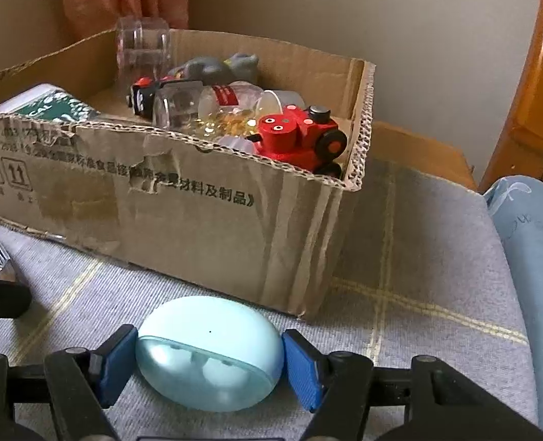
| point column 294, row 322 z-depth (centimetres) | 17.6 |
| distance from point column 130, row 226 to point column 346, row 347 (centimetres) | 11.5 |
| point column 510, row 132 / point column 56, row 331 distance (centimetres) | 73.9 |
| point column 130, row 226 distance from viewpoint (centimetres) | 16.6 |
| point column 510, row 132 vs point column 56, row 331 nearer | point column 56, row 331 |
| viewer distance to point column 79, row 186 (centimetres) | 15.9 |
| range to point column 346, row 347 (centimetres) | 17.0 |
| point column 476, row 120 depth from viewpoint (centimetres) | 77.7 |
